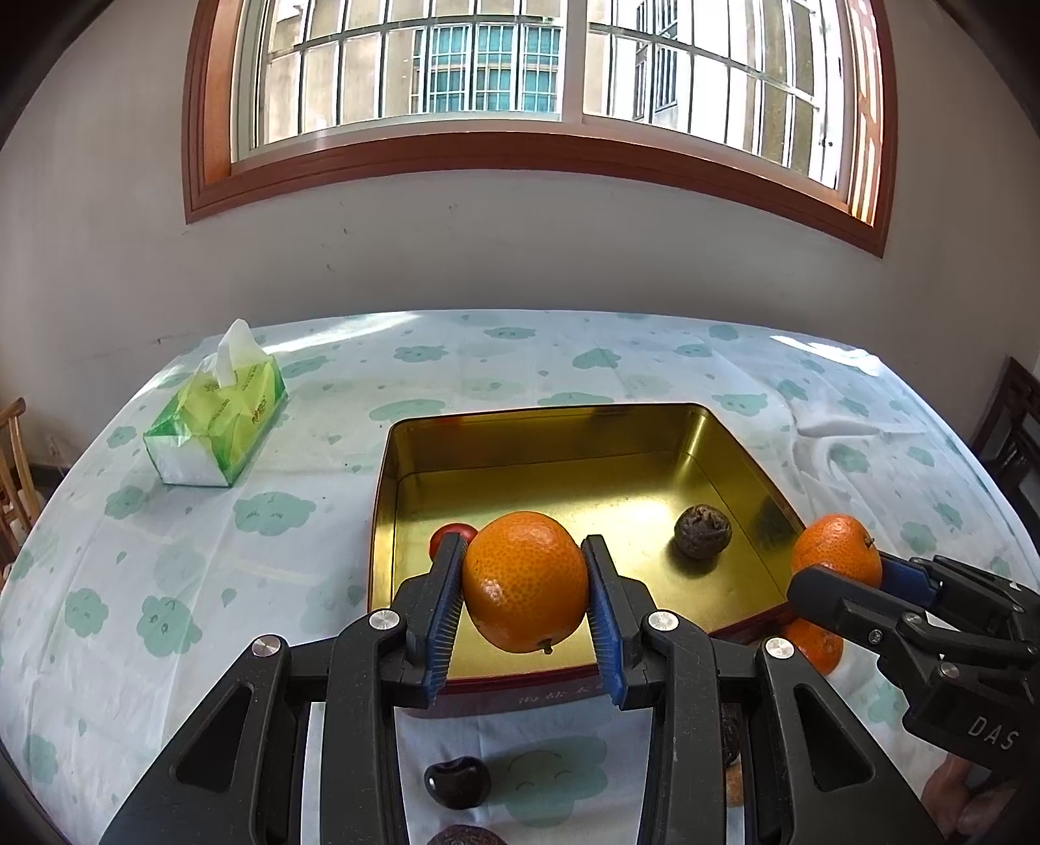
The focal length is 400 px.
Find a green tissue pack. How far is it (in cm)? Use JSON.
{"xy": [217, 424], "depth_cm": 25.0}
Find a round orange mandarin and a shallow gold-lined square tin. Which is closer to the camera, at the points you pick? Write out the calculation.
Round orange mandarin: at (524, 580), depth ≈ 9.5 cm
Shallow gold-lined square tin: at (584, 448), depth ≈ 30.3 cm
Compare the depths: 9.5 < 30.3
Answer: round orange mandarin
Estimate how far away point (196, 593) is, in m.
0.18
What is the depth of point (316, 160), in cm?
48.7
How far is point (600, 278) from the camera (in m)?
0.66
